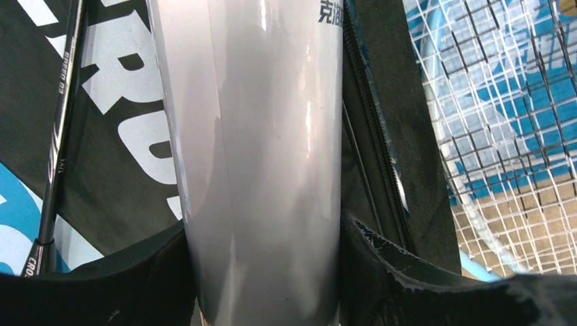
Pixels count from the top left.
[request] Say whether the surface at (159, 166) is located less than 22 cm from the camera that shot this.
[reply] yes
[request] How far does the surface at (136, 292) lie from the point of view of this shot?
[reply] approx. 7.1 cm
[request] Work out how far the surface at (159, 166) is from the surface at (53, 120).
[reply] approx. 5.7 cm
